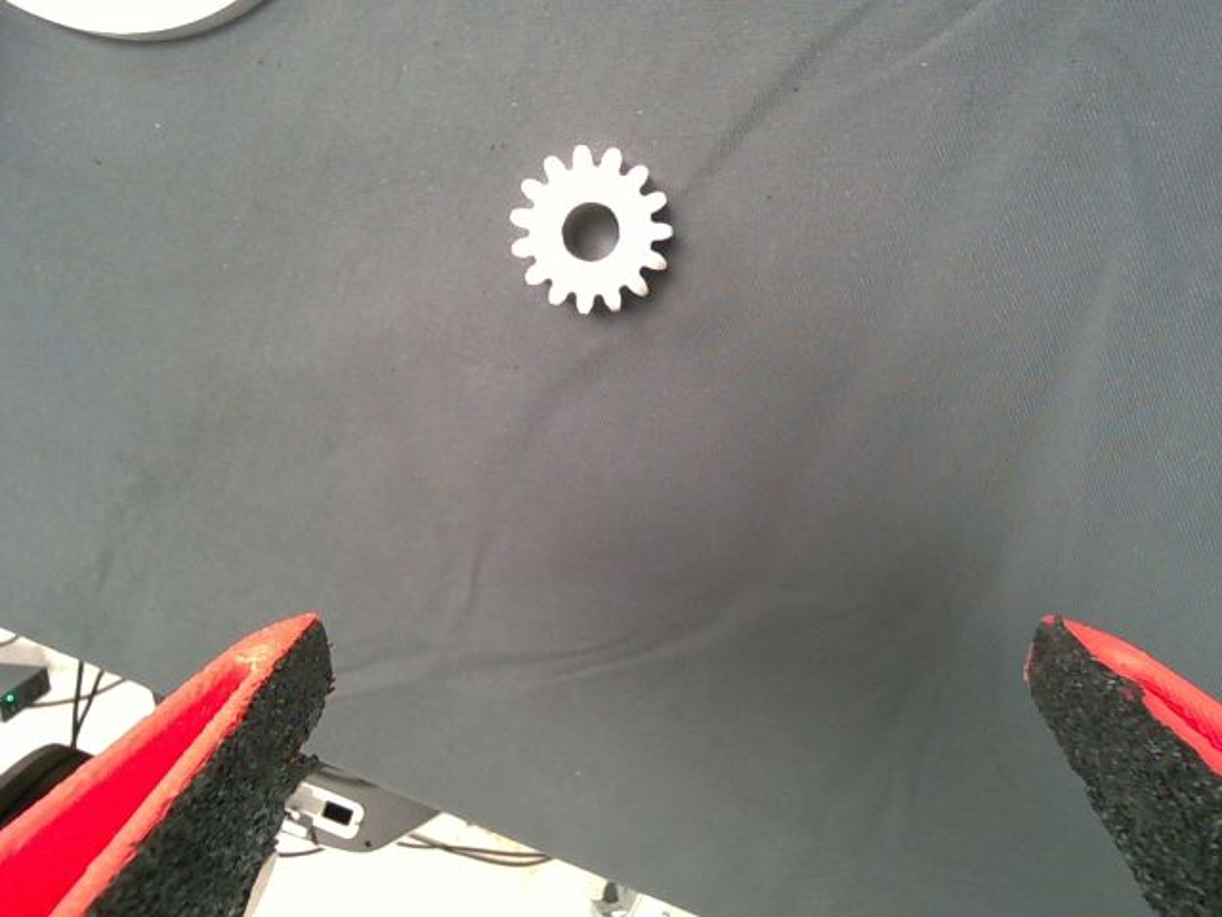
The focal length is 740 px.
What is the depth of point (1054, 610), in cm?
23.5
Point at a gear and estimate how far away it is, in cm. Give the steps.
Position in the image: (579, 186)
Opposite edges: (586, 147), (595, 298)
Size in pixels = sqrt((595 - 586)^2 + (298 - 147)^2) = 151 px
Physical size: about 3.7 cm
Distance from the camera = focal length * physical size / size in pixels = 740 * 3.7 / 151 = 18.1 cm
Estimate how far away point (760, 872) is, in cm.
27.0
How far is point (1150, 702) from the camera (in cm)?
7.7
